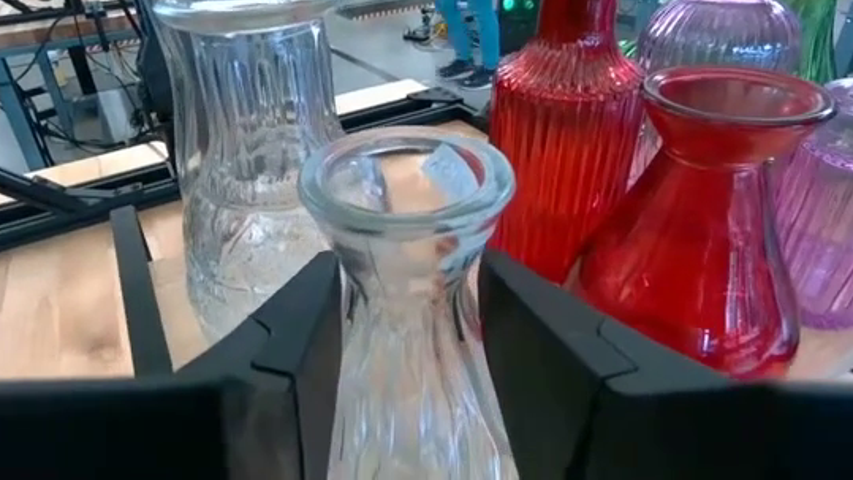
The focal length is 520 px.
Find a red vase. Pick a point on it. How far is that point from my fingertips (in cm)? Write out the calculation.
Where the fingertips would meet: at (406, 278), depth ≈ 10.9 cm
Red vase: at (565, 121), depth ≈ 18.9 cm
Forward = object depth - fingertip depth = 18.9 - 10.9 = 8.0 cm
Right of the fingertips ≈ 6.7 cm
Down from the fingertips ≈ -4.4 cm
Total distance = √(forward² + right² + down²) = √(8.0² + 6.7² + (-4.4)²) = 11.3 cm
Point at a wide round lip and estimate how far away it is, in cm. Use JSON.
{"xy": [684, 73], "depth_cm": 14.8}
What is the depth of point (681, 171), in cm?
14.2
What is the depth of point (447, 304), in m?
0.099
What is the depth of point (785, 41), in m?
0.206
